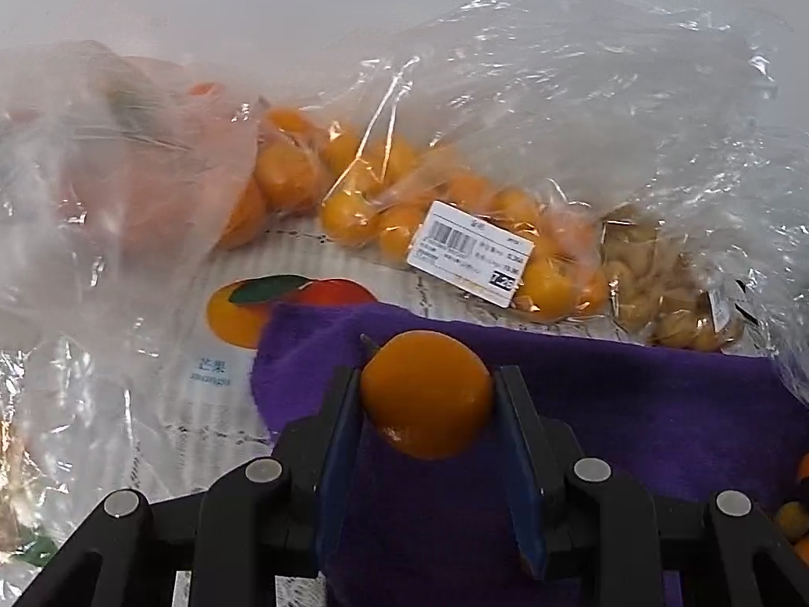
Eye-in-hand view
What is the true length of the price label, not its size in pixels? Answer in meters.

Roughly 0.059 m

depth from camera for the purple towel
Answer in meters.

Roughly 0.222 m

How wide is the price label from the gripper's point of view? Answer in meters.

Roughly 0.038 m

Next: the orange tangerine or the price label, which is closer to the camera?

The orange tangerine

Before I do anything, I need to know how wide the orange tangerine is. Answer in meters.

Roughly 0.031 m

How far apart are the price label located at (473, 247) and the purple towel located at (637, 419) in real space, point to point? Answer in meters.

Roughly 0.125 m

